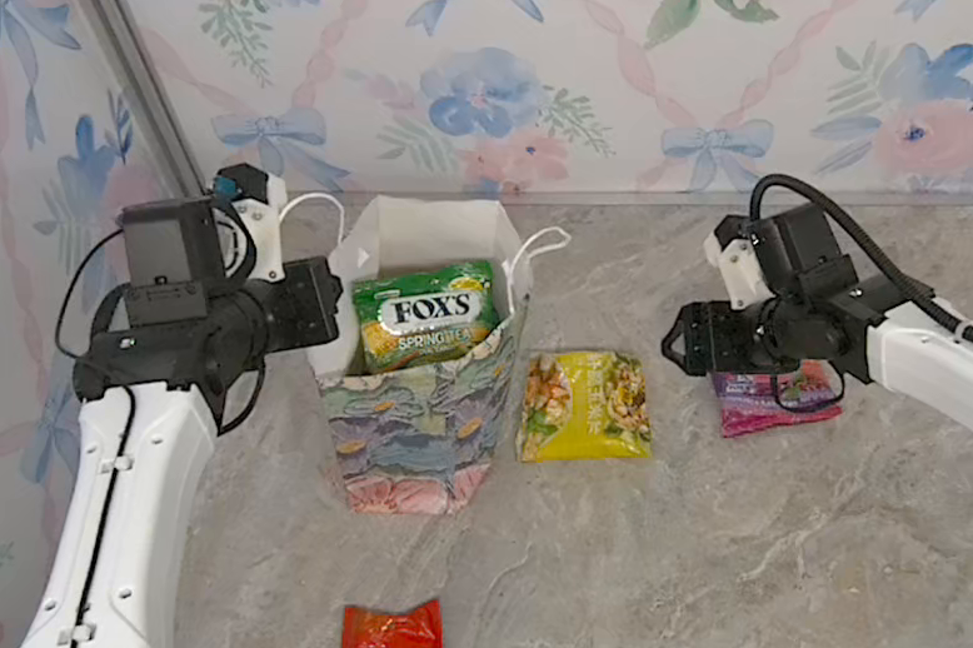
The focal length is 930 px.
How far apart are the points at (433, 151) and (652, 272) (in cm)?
32.8
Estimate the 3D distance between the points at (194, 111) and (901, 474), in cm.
93.3
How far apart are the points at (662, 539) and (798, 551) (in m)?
0.136
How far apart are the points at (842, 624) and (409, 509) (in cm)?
43.8
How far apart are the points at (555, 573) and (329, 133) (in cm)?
63.0
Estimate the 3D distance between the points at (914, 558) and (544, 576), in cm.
36.6
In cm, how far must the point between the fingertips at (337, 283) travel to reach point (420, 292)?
8.2
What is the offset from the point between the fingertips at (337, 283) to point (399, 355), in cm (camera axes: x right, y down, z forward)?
4.9, 6.5, 2.7
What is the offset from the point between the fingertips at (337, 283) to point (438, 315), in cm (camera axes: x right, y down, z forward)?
8.1, 3.0, 4.8
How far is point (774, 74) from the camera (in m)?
1.126
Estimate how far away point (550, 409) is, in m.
1.003
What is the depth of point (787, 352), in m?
0.790
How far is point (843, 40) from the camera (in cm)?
109.6
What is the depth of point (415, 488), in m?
0.943
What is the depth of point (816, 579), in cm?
91.1
